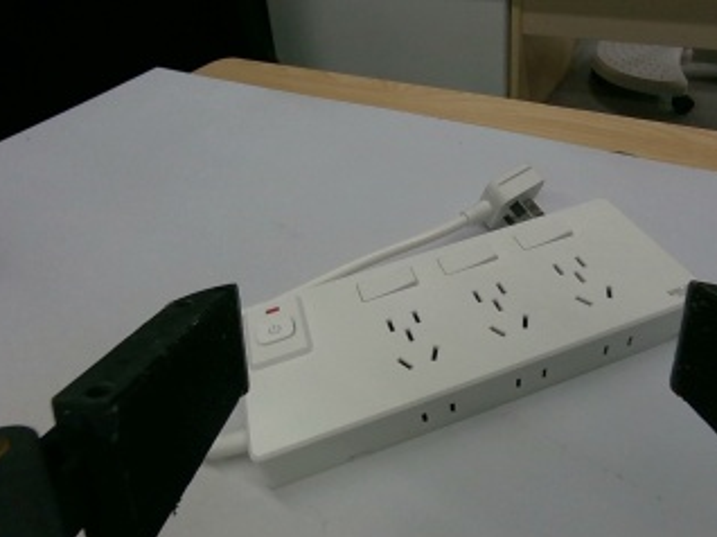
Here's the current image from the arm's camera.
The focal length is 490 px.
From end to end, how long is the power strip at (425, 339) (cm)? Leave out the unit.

20.8

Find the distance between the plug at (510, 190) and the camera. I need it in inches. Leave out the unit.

11.2

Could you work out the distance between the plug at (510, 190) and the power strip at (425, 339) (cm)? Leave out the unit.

11.2

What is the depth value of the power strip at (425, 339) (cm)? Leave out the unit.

22.0

